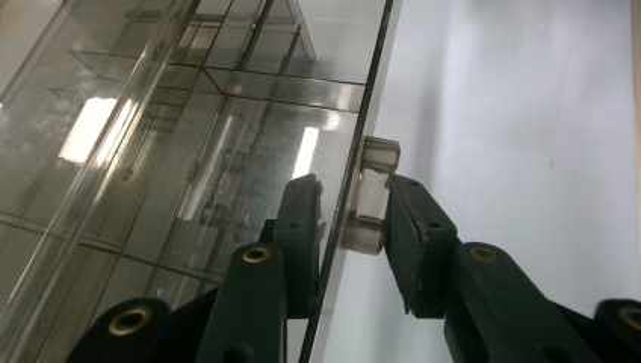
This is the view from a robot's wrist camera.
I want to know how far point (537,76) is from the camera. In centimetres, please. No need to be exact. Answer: 20 cm
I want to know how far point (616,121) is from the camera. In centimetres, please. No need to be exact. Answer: 18 cm
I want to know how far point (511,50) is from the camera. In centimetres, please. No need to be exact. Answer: 20 cm
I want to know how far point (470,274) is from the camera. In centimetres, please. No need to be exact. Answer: 6 cm
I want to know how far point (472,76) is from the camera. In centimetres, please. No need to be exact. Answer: 20 cm
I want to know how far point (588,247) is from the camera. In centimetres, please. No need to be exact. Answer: 16 cm
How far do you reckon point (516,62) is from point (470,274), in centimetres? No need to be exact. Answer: 19 cm
